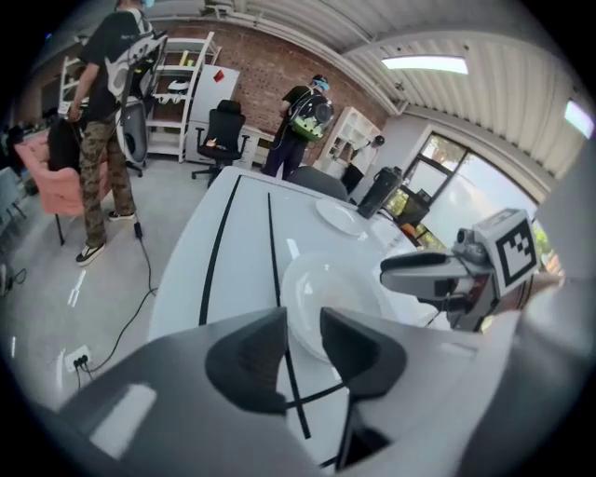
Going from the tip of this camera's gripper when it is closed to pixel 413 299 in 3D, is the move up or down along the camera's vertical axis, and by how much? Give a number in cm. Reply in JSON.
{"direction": "down", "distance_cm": 9.2}

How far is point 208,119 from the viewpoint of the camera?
141.3 cm

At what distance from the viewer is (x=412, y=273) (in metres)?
0.132

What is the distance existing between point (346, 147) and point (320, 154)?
613mm

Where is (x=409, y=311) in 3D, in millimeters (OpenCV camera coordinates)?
(222, 155, 232)

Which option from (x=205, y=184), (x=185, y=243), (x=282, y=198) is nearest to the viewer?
(x=185, y=243)

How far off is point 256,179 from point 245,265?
0.280m

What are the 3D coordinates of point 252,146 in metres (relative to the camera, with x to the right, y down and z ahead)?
(-0.815, -1.494, 2.003)

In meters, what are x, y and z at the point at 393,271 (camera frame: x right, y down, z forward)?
(0.112, 0.042, 0.153)

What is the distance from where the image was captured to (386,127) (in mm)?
2641

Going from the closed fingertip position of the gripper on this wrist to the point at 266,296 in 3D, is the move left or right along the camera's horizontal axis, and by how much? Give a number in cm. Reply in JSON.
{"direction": "left", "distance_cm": 4.9}

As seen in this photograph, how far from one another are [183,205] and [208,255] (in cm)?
155.6

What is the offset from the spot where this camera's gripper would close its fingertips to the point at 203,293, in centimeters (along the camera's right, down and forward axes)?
(-11.0, 0.5, 1.2)

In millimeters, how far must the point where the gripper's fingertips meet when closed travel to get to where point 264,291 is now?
71

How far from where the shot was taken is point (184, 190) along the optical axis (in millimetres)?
1318

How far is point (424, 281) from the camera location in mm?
120

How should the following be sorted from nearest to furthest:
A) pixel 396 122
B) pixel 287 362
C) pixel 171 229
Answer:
pixel 287 362 < pixel 171 229 < pixel 396 122

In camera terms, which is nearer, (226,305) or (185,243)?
(226,305)

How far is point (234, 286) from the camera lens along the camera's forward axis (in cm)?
14.4

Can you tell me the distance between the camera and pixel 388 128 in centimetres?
258.4

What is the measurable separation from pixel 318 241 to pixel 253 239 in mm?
124

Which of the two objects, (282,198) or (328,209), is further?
(328,209)

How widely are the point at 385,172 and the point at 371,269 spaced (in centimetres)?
33.3

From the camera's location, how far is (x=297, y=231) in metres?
0.268

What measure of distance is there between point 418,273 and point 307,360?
0.150 meters

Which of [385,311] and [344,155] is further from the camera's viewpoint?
[344,155]

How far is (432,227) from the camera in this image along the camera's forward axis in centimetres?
216.0
